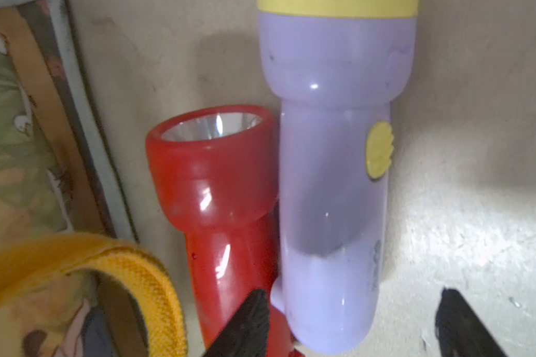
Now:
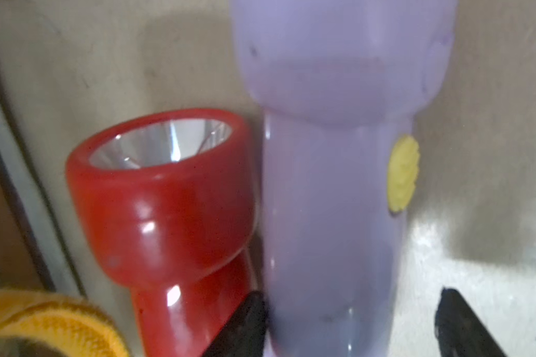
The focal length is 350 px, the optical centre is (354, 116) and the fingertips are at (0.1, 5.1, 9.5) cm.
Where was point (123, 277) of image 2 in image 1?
[181, 223]
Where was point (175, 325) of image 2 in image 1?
[218, 266]
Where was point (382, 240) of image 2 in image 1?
[366, 198]
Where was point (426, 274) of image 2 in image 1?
[417, 241]
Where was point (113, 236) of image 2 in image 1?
[176, 191]
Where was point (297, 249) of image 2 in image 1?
[306, 200]
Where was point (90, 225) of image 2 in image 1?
[160, 183]
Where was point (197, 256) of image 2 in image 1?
[236, 209]
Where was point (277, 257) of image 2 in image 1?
[293, 207]
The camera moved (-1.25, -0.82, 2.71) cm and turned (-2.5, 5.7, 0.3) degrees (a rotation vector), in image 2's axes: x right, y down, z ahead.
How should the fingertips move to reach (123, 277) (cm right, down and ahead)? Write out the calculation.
In image 1: (181, 223)
Lens distortion: small
With the camera's turn undone = (181, 223) rotated by (2.5, -5.7, -0.3) degrees = (138, 213)
Parallax in y = 213 - 277 = -64 px
Pixels from centre = 213 - 116 = 97 px
Depth = (focal length × move down - pixels from centre × move ahead) / parallax = (350 × (-0.82) - 97 × 2.71) / (-64) = (-287 - 262.87) / (-64) = -549.87 / (-64) = 8.6 cm
Right of the camera ≈ -5.7 cm
Down from the camera ≈ 3.7 cm
From the fingertips = (right, down, depth) - fingertips = (-5.7, 3.7, 8.6) - (0.1, 5.1, 9.5) = (-5.8, -1.4, -0.9) cm
If I closed now, would that point be between the fingertips? no
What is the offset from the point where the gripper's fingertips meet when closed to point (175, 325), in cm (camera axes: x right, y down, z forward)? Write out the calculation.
In image 1: (218, 266)
Lens distortion: small
With the camera's turn undone = (218, 266) rotated by (2.5, -5.7, -0.3) degrees = (180, 255)
Parallax in y = 255 - 325 = -70 px
Pixels from centre = 255 - 116 = 139 px
Depth = (focal length × move down - pixels from centre × move ahead) / parallax = (350 × (-0.82) - 139 × 2.71) / (-70) = (-287 - 376.69) / (-70) = -663.69 / (-70) = 9.5 cm
Right of the camera ≈ -4.9 cm
Down from the camera ≈ 5.3 cm
From the fingertips = (right, down, depth) - fingertips = (-4.9, 5.3, 9.5) - (0.1, 5.1, 9.5) = (-5.0, 0.2, 0.0) cm
If I closed now, would that point be between the fingertips? maybe
